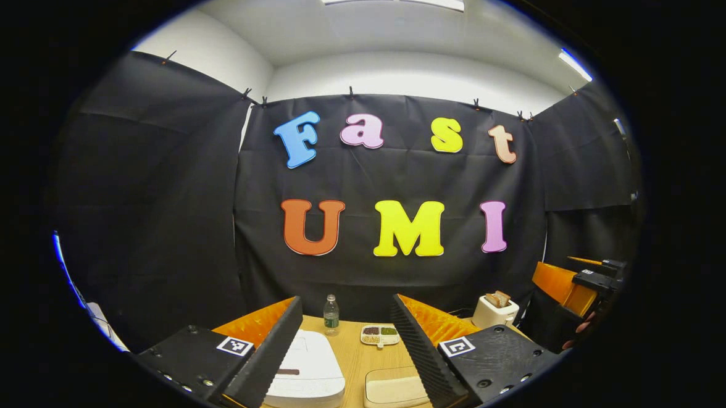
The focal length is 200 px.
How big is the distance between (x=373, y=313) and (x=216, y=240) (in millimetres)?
866

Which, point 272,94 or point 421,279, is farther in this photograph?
point 272,94

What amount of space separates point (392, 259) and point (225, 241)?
2.734ft

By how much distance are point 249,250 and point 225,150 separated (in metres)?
0.62

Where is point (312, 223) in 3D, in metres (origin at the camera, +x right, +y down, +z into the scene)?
(-0.242, 0.106, 0.911)

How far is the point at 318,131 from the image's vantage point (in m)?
0.96

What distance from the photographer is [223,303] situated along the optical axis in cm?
67.6

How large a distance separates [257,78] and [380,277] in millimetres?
2012

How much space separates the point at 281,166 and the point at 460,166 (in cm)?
92.6

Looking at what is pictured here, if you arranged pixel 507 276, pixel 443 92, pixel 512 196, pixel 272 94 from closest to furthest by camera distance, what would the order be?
pixel 507 276, pixel 512 196, pixel 443 92, pixel 272 94

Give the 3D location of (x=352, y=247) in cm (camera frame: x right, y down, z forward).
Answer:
(-4.9, 22.8, 89.3)

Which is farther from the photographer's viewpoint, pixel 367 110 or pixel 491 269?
pixel 367 110

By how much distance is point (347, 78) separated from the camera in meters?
1.26

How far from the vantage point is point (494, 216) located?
33.51 inches

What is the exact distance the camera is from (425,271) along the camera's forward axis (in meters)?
0.86

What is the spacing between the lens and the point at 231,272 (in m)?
0.79

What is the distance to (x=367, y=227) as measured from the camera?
910mm

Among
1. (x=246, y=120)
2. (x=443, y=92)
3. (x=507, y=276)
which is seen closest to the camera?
(x=507, y=276)

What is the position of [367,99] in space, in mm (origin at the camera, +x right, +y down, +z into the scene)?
(34, -676, 979)

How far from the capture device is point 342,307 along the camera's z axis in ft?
2.71

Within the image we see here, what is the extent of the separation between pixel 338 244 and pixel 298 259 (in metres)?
0.22

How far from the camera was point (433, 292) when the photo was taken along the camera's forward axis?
2.748 feet

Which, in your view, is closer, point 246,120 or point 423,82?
point 246,120
